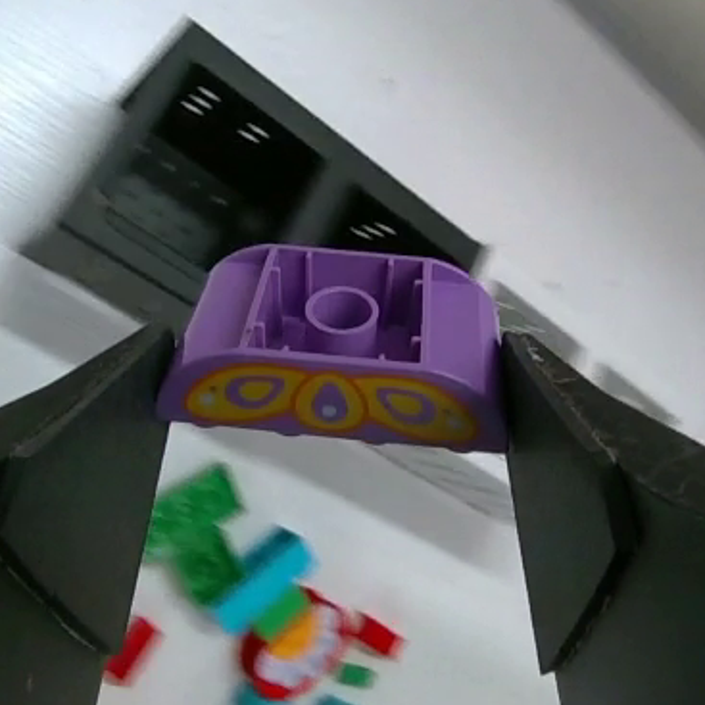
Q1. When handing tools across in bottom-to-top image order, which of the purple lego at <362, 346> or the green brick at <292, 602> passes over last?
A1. the purple lego

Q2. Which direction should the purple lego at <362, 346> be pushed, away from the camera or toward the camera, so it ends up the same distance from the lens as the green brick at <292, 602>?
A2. away from the camera

